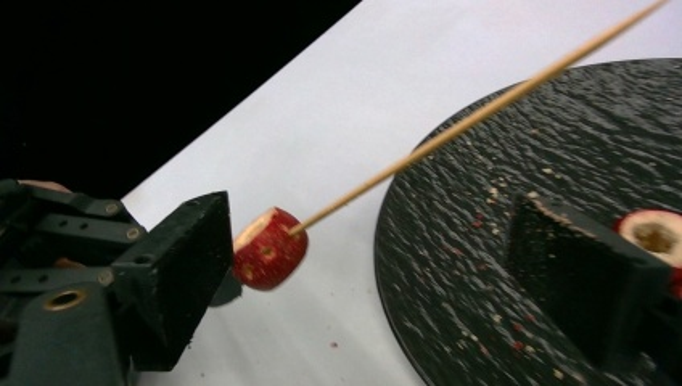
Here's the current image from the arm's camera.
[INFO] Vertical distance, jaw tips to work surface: 9.1 centimeters
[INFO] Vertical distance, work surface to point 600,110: 1.5 centimeters
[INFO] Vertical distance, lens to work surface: 17.3 centimeters
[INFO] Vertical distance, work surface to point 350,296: 0.0 centimeters
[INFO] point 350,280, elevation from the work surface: 0.0 centimeters
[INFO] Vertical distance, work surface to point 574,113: 1.5 centimeters
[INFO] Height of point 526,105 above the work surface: 1.9 centimeters
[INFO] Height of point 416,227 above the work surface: 1.6 centimeters
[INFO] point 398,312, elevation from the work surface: 2.1 centimeters
